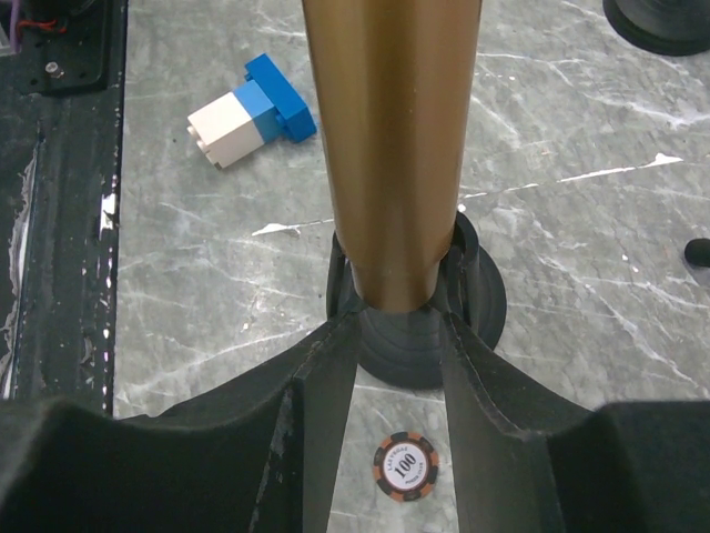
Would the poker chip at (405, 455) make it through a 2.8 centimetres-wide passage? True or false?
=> false
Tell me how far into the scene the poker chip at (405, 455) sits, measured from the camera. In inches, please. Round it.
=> 12
